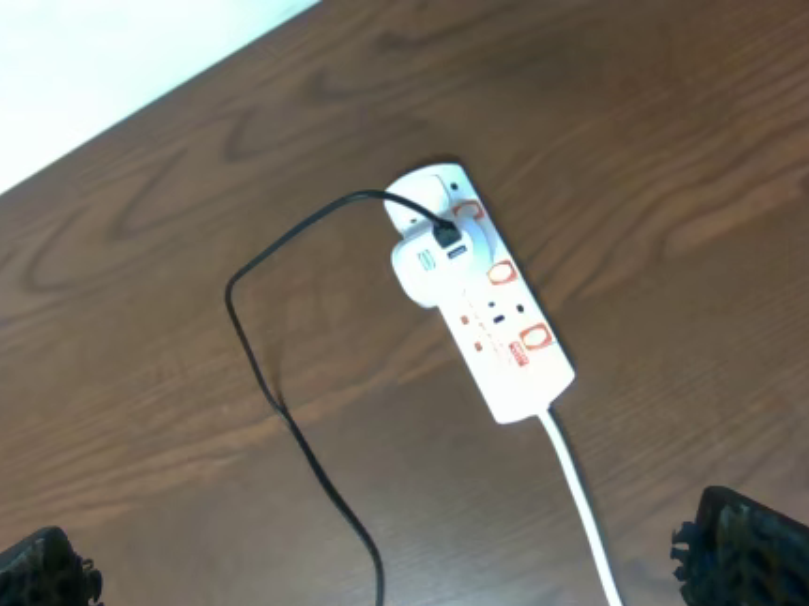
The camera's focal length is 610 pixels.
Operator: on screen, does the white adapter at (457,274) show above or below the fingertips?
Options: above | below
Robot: above
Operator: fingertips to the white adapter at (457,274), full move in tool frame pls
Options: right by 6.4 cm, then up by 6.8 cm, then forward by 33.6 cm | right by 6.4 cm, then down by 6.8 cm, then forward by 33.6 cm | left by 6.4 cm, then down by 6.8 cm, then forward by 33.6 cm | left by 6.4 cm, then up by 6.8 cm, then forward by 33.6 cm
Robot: right by 6.4 cm, then down by 6.8 cm, then forward by 33.6 cm
